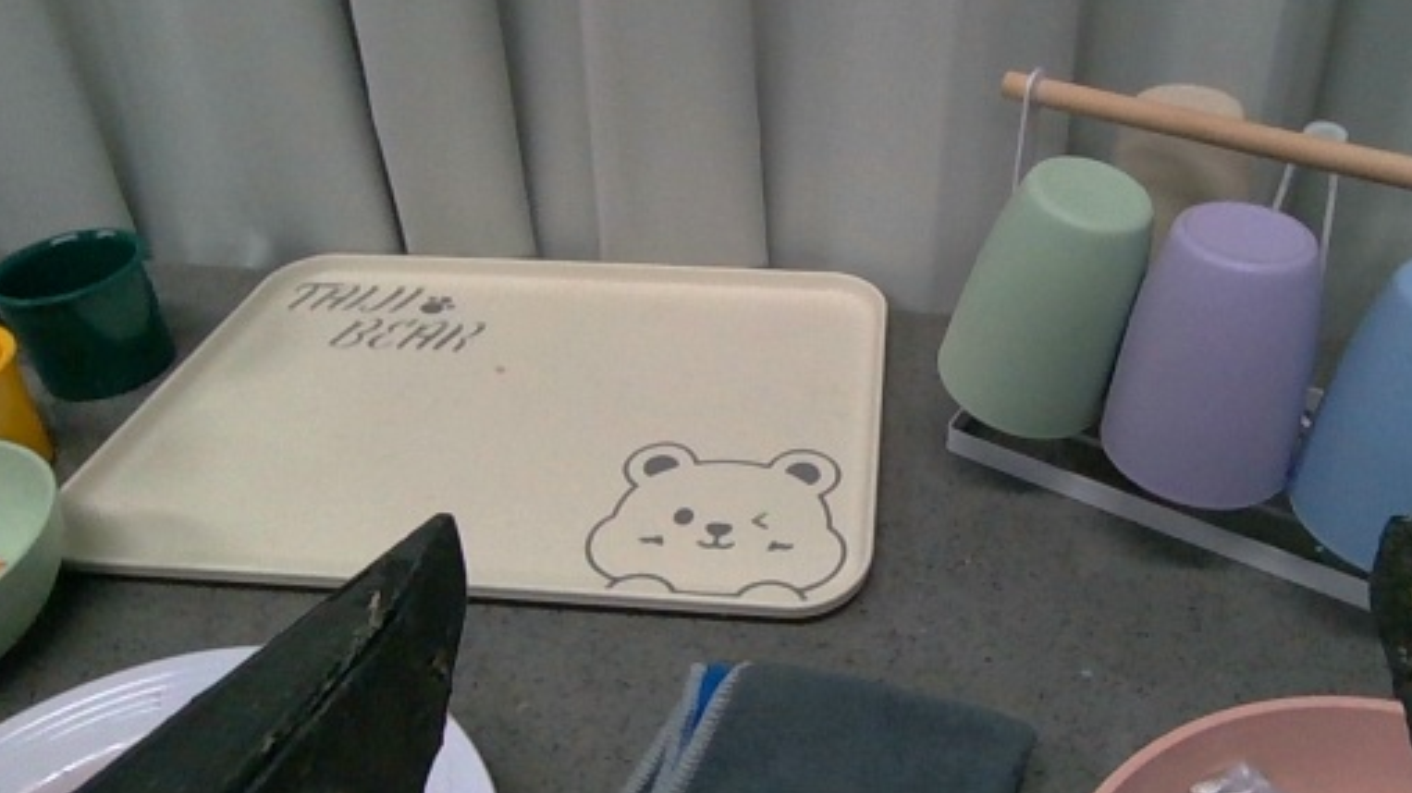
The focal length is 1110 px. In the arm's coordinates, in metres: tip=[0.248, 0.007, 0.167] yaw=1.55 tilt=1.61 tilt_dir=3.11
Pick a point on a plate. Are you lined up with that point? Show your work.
Plate: at (31, 761)
Spot straight below the gripper: below the image
Error right in the image ≈ -0.291 m
Error up in the image ≈ 0.189 m
Image right, in the arm's axes = (cos(yaw), sin(yaw)) = (cos(1.55), sin(1.55)) = (0.021, 1.000)
Image up, in the arm's axes = (-sin(yaw), cos(yaw)) = (-1.000, 0.021)
Move = error right × image right + error up × image up = -0.291 × (0.021, 1.000) + 0.189 × (-1.000, 0.021) = (-0.195, -0.287) m
Goal = tip + move = (0.248, 0.007) + (-0.195, -0.287) = (0.053, -0.280) m
Length of the move = √((-0.195)² + (-0.287)²) = 0.347 m
Lined up (within 0.02 m)? 0.347 ≥ 0.02, so no
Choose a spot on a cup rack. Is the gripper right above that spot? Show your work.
Cup rack: at (1263, 533)
Spot straight below the gripper: below the image
Error right in the image ≈ 0.186 m
Error up in the image ≈ 0.301 m
Image right, in the arm's axes = (cos(yaw), sin(yaw)) = (cos(1.55), sin(1.55)) = (0.021, 1.000)
Image up, in the arm's axes = (-sin(yaw), cos(yaw)) = (-1.000, 0.021)
Move = error right × image right + error up × image up = 0.186 × (0.021, 1.000) + 0.301 × (-1.000, 0.021) = (-0.297, 0.192) m
Goal = tip + move = (0.248, 0.007) + (-0.297, 0.192) = (-0.049, 0.199) m
Length of the move = √((-0.297)² + 0.192²) = 0.354 m
Lined up (within 0.02 m)? 0.354 ≥ 0.02, so no
